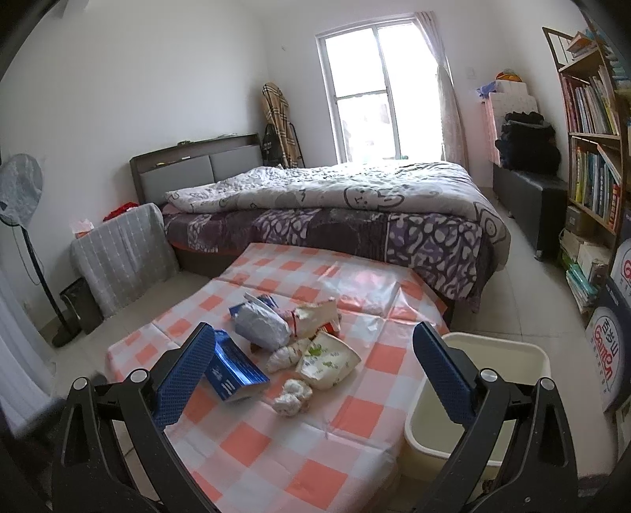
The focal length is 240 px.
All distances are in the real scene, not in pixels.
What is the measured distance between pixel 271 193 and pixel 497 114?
6.120ft

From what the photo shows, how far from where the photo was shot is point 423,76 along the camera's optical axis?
187.5 cm

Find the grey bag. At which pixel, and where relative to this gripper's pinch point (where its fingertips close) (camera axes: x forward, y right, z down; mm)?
(262,326), offset (258, -89, 76)

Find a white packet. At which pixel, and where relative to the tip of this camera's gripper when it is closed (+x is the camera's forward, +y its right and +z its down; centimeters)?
(327, 359), offset (21.2, 1.7, 11.5)

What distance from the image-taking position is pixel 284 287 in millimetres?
598

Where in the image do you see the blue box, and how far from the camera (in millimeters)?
[233,369], 326 millimeters

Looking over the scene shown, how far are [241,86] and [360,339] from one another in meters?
3.014

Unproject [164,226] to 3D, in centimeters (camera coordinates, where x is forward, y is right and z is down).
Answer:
(138.2, -100.2, -20.9)

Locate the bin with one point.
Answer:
[540,355]

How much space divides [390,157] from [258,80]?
194.4 cm

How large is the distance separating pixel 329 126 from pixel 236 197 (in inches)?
80.08

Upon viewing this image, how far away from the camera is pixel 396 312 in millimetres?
452

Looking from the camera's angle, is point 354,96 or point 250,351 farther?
point 354,96

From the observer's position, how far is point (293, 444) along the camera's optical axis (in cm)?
24.6

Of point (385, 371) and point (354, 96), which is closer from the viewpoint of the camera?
point (385, 371)

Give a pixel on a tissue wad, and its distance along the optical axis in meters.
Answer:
[292,397], 0.287 meters

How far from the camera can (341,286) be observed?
22.18 inches

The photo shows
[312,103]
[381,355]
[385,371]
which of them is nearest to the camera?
[385,371]

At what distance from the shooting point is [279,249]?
82.8 cm

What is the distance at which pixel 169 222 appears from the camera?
4.549ft

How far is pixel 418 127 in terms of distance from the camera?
220.3 centimetres

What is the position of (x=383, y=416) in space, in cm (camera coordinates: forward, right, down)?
(26.6, 9.1, 21.0)
